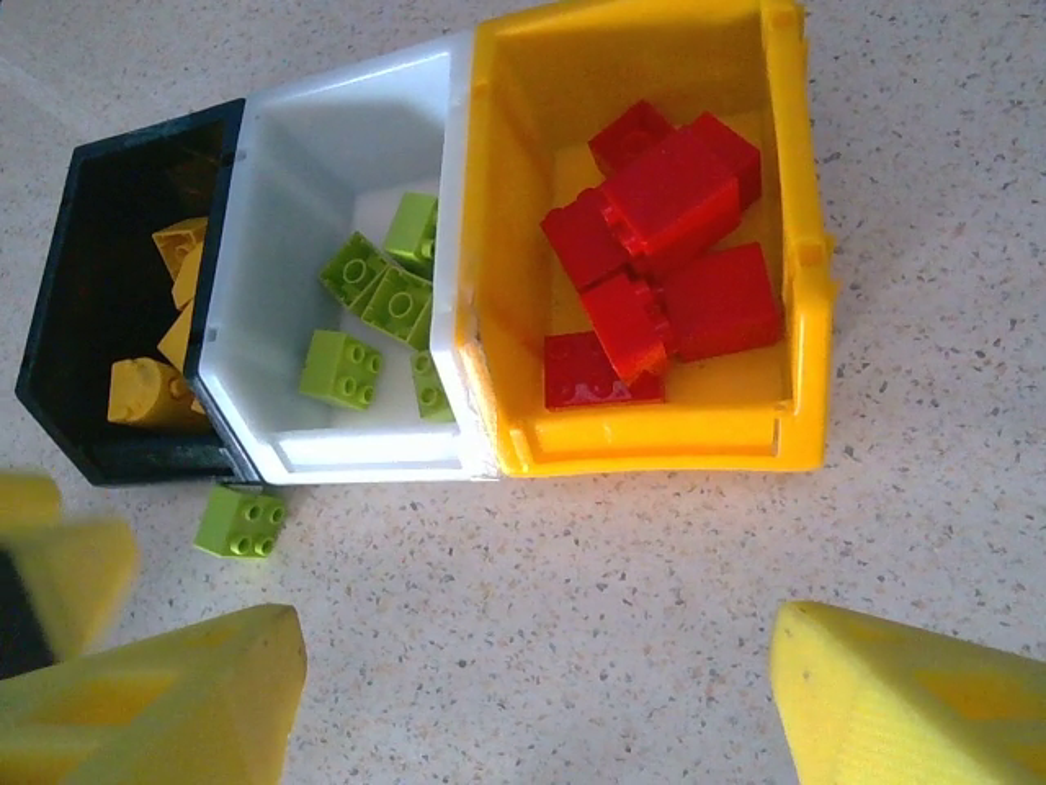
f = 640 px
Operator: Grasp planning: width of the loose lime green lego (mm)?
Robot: 36
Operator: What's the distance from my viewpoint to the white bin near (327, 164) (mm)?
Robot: 336
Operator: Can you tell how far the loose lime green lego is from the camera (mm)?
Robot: 307
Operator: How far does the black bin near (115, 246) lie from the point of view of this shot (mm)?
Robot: 355
